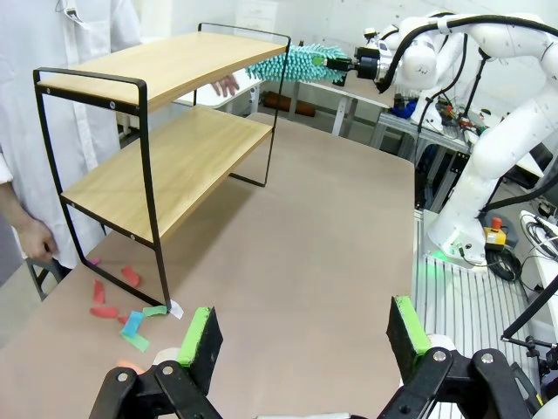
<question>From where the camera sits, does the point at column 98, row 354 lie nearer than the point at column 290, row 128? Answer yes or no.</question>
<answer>yes</answer>
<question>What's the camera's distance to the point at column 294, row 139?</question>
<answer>0.995 metres</answer>
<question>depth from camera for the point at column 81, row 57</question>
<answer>0.503 metres</answer>
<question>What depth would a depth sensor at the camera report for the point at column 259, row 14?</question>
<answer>2.037 metres</answer>
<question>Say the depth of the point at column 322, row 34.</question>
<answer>2.880 metres</answer>
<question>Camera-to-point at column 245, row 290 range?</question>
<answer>0.540 metres</answer>
